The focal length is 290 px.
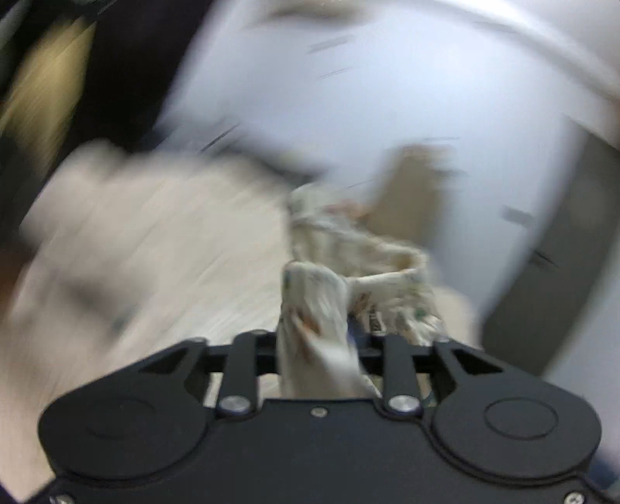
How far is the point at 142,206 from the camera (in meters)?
0.742

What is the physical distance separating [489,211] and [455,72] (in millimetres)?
1065

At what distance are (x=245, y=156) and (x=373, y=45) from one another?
1.404 metres

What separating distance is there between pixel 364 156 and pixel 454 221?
815 mm

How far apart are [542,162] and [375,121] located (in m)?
1.290

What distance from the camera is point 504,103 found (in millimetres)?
1530

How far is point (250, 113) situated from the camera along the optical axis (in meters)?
2.330

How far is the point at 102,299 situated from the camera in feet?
1.409

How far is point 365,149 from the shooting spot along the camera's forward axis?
2028 millimetres

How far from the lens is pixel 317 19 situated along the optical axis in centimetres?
194.6

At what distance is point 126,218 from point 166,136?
185.3 cm

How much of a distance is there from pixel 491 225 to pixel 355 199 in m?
1.029

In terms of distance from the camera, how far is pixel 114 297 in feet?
1.477

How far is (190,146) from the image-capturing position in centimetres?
219.0

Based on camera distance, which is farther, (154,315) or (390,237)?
(390,237)

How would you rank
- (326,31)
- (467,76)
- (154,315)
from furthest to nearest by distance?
(326,31) → (467,76) → (154,315)

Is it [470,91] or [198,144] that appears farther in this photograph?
[198,144]

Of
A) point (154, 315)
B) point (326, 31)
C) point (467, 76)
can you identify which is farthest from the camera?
point (326, 31)

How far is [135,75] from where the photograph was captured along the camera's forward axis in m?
1.405

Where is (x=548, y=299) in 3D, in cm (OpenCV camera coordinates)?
(169.6, 32.9, 161.2)

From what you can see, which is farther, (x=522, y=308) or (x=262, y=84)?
(x=262, y=84)

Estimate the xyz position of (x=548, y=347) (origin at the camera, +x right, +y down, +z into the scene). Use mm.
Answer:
(1808, 726, 1642)

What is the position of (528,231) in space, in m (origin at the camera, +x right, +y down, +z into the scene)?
(1.474, -0.170, 1.627)
